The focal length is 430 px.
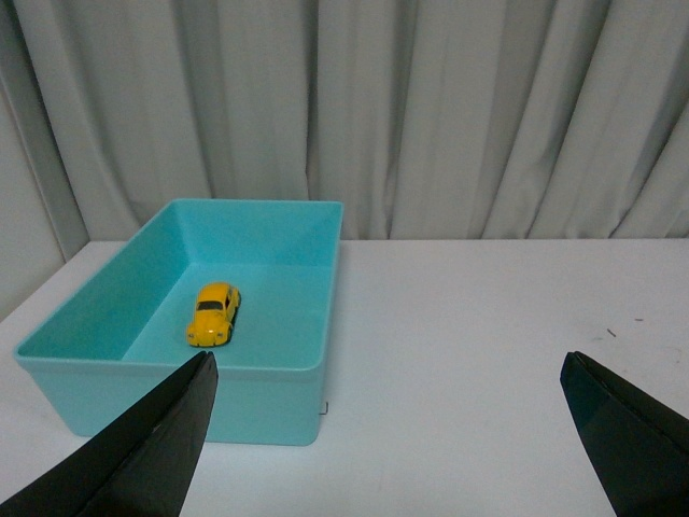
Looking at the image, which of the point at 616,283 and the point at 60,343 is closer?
the point at 60,343

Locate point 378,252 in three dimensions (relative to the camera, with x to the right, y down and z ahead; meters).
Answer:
(0.054, -0.019, 0.680)

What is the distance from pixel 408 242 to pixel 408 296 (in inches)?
5.68

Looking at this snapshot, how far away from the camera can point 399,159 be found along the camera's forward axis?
601 millimetres

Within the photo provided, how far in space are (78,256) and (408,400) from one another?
55.3 centimetres

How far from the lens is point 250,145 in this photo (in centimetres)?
58.6

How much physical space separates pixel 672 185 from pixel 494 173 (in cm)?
26.3

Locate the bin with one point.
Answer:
(269,401)

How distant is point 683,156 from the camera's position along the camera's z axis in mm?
605

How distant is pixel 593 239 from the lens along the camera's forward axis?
72.9cm

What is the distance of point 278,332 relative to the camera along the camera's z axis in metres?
0.492

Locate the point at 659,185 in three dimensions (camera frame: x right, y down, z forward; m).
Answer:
(0.466, -0.117, 0.629)

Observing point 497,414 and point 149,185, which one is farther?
point 149,185

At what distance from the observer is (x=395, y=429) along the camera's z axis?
0.388m

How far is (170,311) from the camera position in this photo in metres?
0.525

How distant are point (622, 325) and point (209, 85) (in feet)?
1.974

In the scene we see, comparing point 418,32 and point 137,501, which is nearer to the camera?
point 137,501

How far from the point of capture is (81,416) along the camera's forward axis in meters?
0.350
